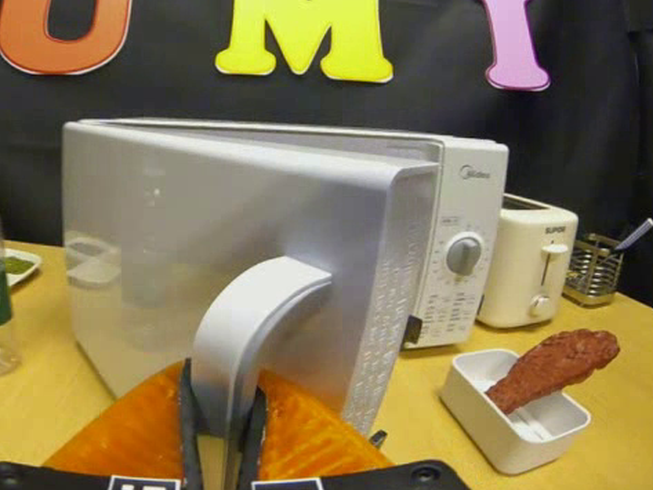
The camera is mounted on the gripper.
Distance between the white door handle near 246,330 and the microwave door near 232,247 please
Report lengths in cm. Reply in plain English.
The white door handle near 246,330 and the microwave door near 232,247 are 4.5 cm apart.
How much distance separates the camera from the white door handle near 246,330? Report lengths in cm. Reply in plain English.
The estimated depth of the white door handle near 246,330 from the camera is 11.4 cm.
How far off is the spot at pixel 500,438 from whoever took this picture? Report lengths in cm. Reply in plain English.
The camera is separated from the spot at pixel 500,438 by 27.4 cm.
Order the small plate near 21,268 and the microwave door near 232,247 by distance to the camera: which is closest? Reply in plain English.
Between the small plate near 21,268 and the microwave door near 232,247, the one closer to the camera is the microwave door.
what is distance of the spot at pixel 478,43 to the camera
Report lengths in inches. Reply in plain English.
From where the picture was taken, the spot at pixel 478,43 is about 31.1 in away.
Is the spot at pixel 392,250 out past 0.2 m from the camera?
nope
